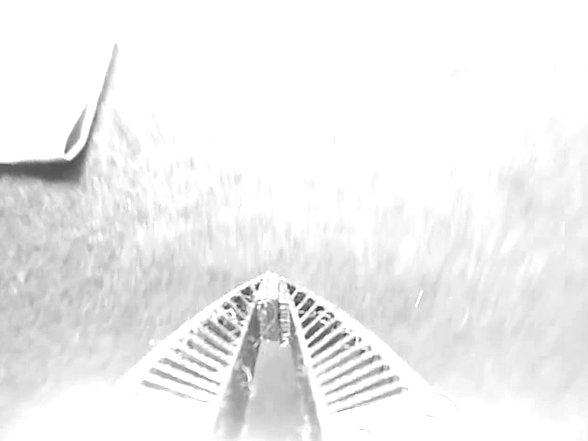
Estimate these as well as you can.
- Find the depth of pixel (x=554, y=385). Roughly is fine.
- 14 cm
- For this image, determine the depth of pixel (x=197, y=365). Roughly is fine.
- 9 cm
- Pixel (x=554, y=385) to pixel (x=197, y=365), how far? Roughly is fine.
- 12 cm
